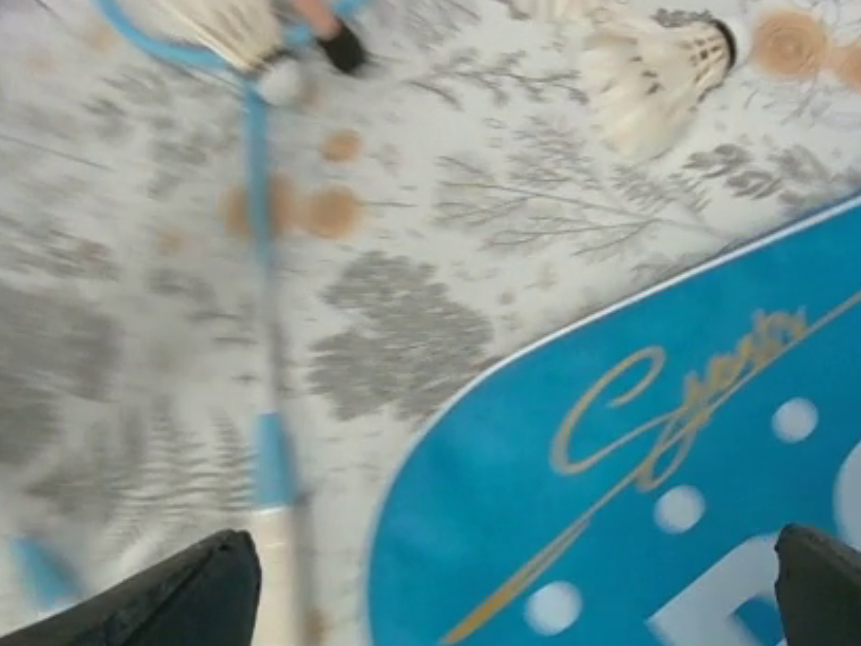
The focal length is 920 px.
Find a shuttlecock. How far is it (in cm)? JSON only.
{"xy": [651, 66], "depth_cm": 46.3}
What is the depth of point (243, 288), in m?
0.477
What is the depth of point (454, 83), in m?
0.486
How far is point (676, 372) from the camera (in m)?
0.420
